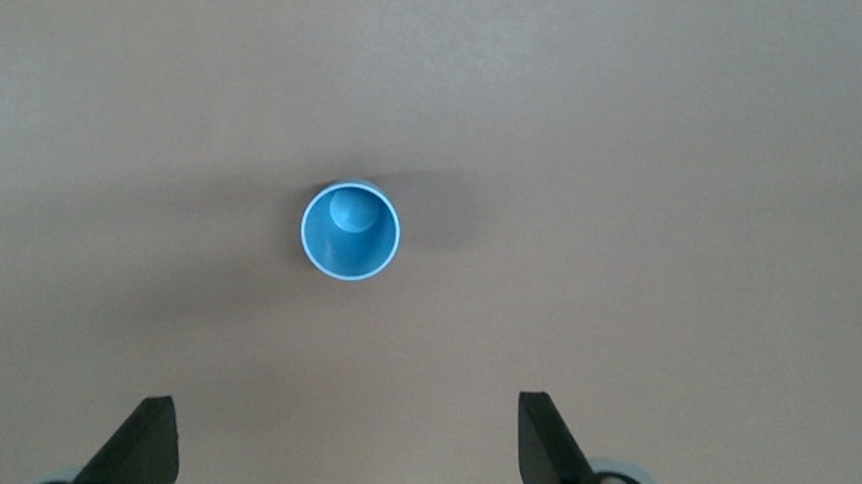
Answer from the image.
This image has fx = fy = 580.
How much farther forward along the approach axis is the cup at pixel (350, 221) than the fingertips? about 396 mm
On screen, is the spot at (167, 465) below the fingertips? yes
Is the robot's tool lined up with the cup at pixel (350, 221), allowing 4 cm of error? yes
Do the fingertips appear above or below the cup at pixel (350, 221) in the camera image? below
